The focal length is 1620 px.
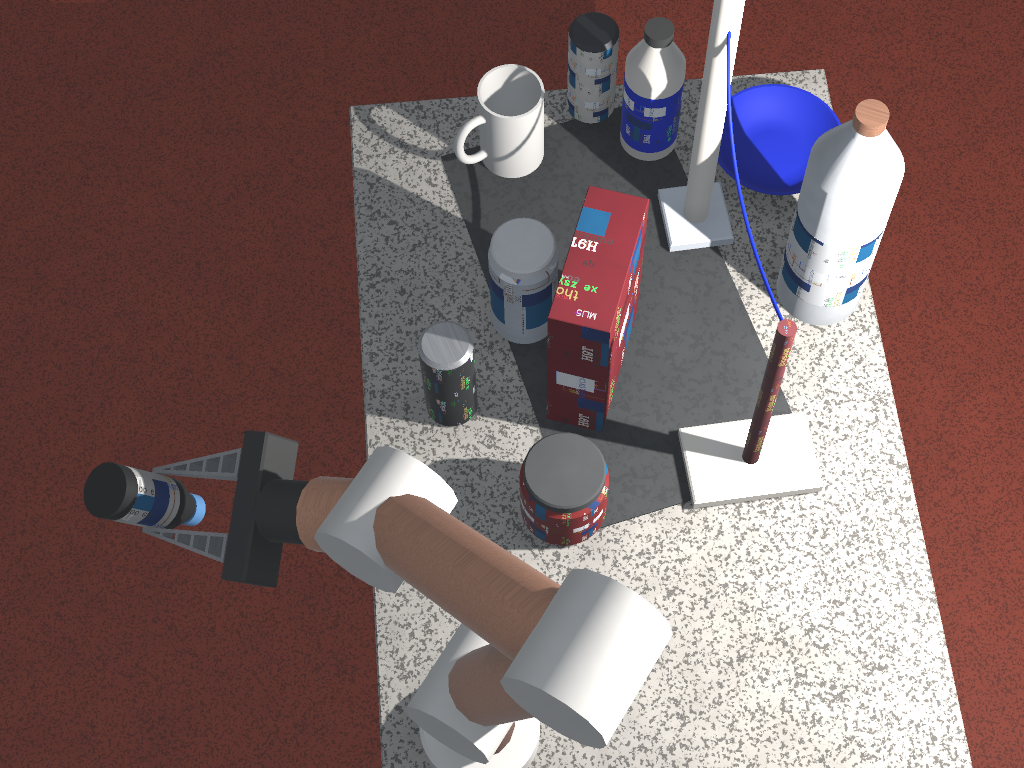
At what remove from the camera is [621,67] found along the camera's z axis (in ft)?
8.85

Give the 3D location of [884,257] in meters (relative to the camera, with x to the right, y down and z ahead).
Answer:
(0.580, -0.197, 2.526)

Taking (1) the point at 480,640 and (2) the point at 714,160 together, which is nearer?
(1) the point at 480,640

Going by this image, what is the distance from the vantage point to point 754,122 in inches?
70.88

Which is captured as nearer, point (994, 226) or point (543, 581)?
point (543, 581)

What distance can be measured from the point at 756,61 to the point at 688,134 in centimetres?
95.7

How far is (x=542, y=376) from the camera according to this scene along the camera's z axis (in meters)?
1.67

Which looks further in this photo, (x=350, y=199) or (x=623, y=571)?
(x=350, y=199)

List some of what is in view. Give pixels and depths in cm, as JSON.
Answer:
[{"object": "bottle", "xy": [140, 498], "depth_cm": 143.8}]

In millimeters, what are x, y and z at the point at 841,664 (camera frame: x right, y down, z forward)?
(310, 264, 1529)

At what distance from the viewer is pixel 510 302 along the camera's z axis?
1.61 m

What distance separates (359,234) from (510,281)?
0.820 feet

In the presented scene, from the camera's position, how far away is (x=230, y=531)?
140.2 cm

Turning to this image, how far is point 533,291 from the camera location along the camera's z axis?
1584 millimetres

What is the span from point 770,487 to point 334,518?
1.577ft

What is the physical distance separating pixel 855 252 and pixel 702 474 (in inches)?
10.30

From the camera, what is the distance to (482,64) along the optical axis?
2705 mm

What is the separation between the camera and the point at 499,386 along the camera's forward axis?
5.466ft
